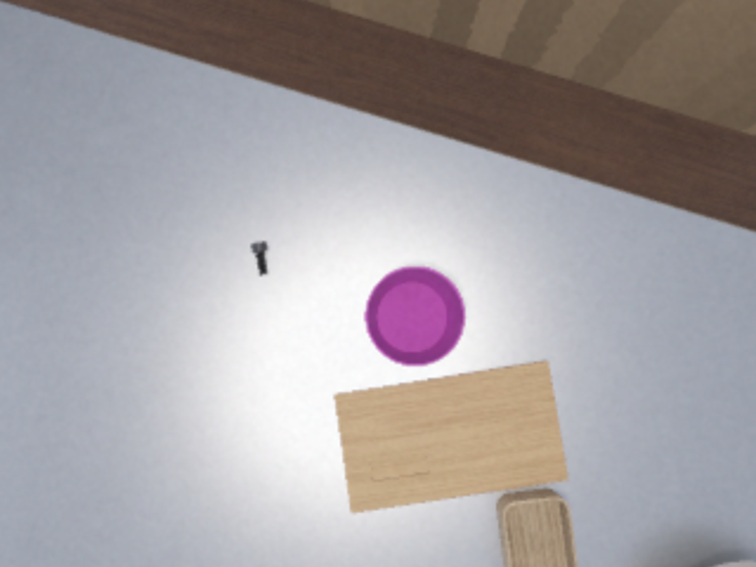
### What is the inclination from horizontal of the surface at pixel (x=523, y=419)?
0°

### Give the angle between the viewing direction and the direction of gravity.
3°

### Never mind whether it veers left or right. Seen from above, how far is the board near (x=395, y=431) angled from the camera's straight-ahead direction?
84°

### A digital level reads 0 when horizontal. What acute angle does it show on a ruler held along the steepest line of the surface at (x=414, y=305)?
0°

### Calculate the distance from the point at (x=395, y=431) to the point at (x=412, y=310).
4 inches

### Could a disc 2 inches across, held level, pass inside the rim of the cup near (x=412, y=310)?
yes

